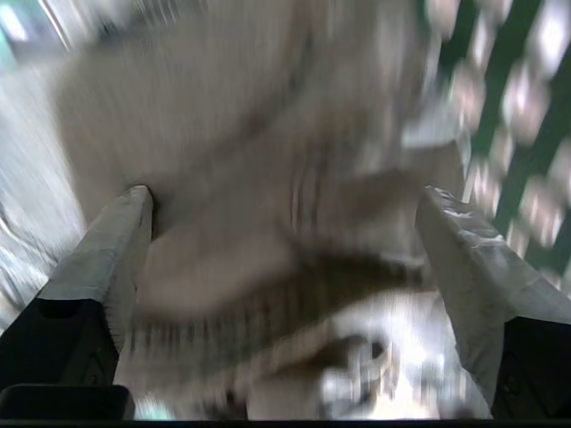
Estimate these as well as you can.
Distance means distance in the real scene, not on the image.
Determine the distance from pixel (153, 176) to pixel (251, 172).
4.0 cm
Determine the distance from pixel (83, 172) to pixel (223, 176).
6.0 cm
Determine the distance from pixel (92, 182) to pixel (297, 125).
8.9 cm
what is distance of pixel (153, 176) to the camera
15.2 cm
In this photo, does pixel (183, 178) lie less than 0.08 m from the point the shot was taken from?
nope
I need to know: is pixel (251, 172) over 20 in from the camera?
nope
